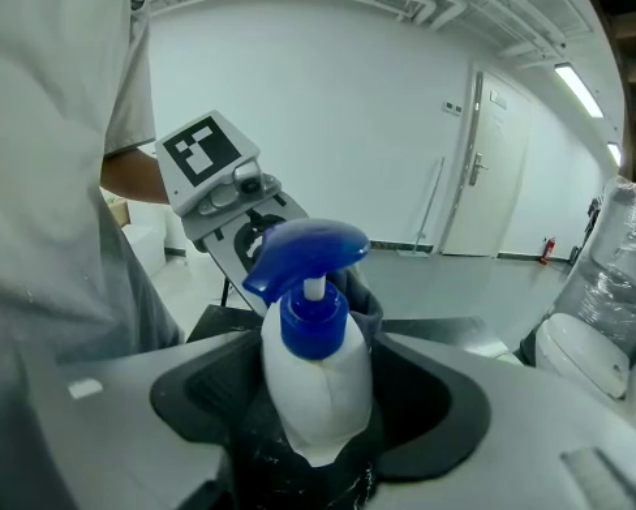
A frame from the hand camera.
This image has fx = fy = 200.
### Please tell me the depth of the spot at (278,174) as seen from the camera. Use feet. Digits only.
5.1

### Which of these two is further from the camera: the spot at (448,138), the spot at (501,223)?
spot at (501,223)

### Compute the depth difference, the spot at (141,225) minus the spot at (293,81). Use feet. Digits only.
1.4

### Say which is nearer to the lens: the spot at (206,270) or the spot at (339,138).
spot at (339,138)

